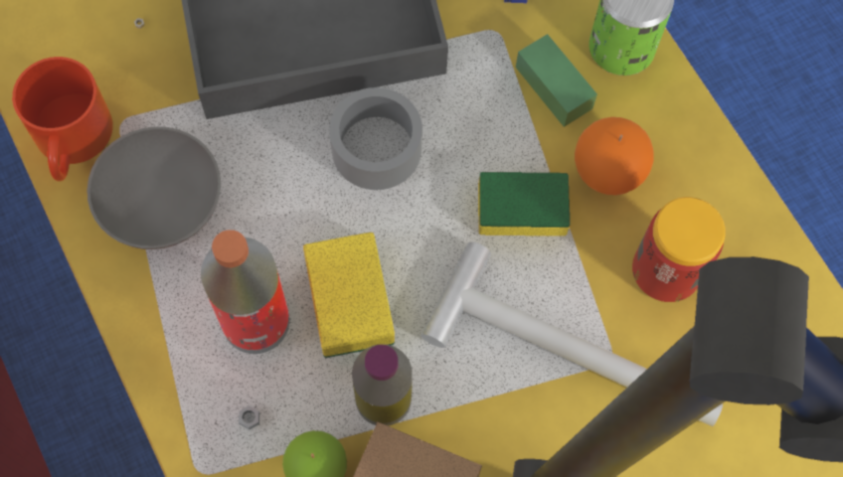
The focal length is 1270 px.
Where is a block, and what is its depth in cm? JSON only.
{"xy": [556, 79], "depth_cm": 135.7}
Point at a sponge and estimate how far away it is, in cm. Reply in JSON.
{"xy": [348, 294], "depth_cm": 126.4}
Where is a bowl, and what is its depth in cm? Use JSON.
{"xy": [154, 188], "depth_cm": 133.6}
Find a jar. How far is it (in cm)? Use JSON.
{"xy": [678, 248], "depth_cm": 119.7}
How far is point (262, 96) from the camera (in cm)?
135.2
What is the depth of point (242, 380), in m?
1.267
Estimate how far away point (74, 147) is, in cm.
131.7
